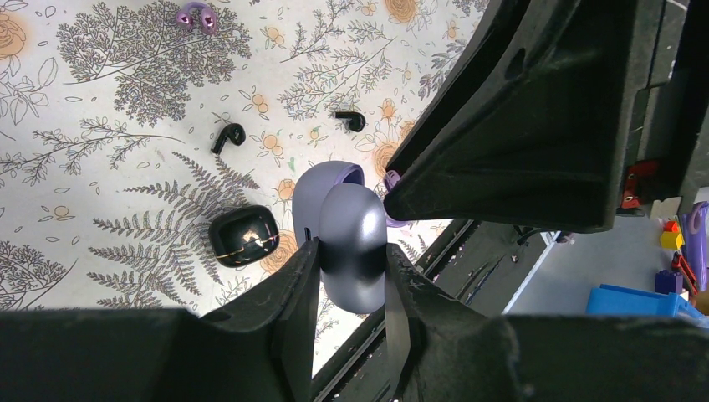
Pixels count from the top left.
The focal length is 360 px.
The z-distance from the camera to the spot at pixel x=349, y=340 is 0.36 meters.
The spot at pixel x=648, y=80 is at a depth of 0.08 meters.
The spot at pixel x=202, y=214 sits 0.29 meters from the camera.
The depth of the spot at pixel x=558, y=165 is 0.11 meters.
The z-distance from the camera to the spot at pixel x=531, y=74 is 0.09 meters.
From the viewpoint of this photo, the spot at pixel x=390, y=124 is 0.38 meters away.
A string stretched from the spot at pixel x=390, y=124 to the spot at pixel x=349, y=340 would measure 0.23 meters.
